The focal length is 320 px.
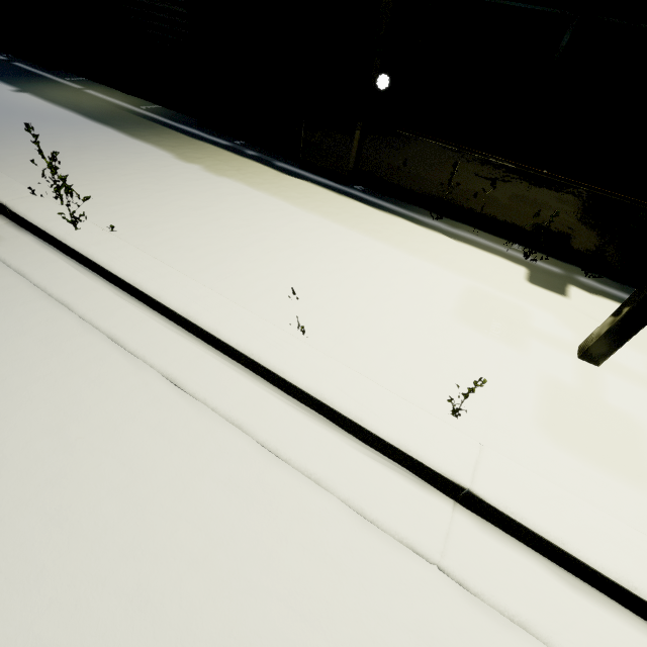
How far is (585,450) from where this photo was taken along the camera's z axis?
2287 millimetres

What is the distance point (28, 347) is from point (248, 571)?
231 cm

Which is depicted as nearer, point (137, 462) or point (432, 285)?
point (137, 462)

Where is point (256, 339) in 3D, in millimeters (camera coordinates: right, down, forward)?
(-524, 122, 2523)

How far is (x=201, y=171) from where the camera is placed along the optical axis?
15.8 feet

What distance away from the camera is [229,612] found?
5.24ft

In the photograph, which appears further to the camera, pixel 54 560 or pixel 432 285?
pixel 432 285

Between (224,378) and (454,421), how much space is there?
1710mm

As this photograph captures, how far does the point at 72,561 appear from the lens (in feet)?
5.38

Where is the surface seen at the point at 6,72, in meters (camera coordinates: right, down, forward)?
(-6.96, -5.51, 7.10)

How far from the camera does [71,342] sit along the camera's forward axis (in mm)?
2576

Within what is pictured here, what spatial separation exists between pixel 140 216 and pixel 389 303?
2.89 m

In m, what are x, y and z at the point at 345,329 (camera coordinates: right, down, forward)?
(0.19, 0.05, 2.80)

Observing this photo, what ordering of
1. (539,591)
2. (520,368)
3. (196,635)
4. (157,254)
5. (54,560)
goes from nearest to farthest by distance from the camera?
(196,635) < (54,560) < (539,591) < (520,368) < (157,254)

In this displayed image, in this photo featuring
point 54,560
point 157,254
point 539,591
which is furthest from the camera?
point 157,254

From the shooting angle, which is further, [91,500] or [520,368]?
[520,368]

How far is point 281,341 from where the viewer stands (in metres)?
2.53

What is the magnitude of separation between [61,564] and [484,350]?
3.19 metres

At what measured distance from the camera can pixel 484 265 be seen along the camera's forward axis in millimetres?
4035

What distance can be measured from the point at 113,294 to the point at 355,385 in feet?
7.61

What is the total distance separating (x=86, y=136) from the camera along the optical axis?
508 centimetres

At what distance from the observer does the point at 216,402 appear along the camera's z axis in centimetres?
231

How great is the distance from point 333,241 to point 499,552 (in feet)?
10.5
